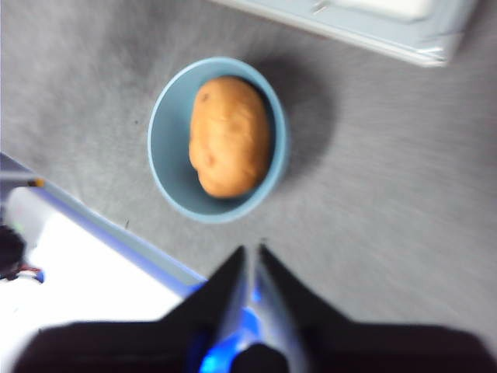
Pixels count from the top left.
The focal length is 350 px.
would the potato be more than 100 millimetres across
Reply YES or NO.
NO
please estimate depth for the potato
Use mm.
251 millimetres
The potato: how long in mm?
92 millimetres
Work out how far the blue bowl is from the camera's viewpoint. Use mm.
295 millimetres
